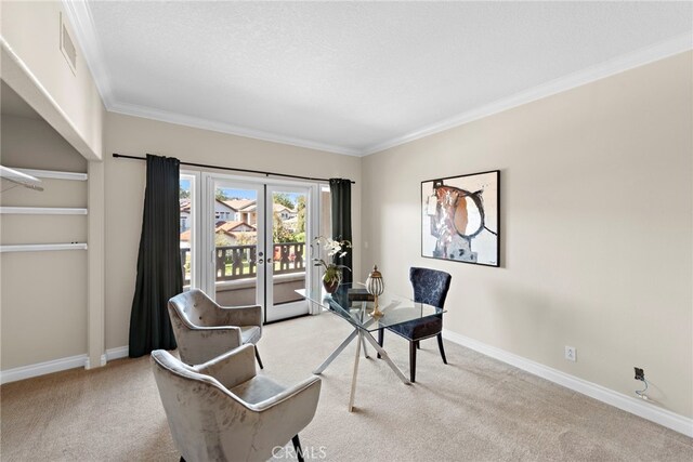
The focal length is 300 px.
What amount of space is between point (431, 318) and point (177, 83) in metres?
3.16

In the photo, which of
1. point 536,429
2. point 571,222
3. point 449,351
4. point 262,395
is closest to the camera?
point 262,395

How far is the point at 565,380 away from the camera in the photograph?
2576 mm

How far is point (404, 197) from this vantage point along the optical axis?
4.19 meters

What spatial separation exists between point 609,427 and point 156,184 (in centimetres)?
440

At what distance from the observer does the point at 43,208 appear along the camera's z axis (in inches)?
106

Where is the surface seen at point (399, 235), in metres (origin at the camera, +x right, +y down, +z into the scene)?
(0.75, 0.06, 4.29)

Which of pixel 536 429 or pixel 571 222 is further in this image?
pixel 571 222

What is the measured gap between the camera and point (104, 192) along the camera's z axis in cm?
300

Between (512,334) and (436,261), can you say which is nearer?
(512,334)

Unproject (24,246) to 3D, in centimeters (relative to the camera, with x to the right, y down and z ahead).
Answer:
(-283, 13, 263)

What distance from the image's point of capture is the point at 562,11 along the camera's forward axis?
176 centimetres

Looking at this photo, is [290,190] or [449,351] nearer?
[449,351]

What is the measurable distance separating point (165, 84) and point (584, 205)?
3.78 meters

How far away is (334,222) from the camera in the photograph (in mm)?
4613

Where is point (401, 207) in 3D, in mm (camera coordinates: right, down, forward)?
(778, -339, 4246)

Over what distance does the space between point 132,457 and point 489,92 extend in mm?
3887

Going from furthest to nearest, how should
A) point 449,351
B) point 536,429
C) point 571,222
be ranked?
point 449,351
point 571,222
point 536,429

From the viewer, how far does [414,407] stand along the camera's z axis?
226cm

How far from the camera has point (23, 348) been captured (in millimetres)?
2662

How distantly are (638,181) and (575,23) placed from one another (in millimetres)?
1225

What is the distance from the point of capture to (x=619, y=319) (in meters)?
2.30

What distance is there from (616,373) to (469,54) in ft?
8.82
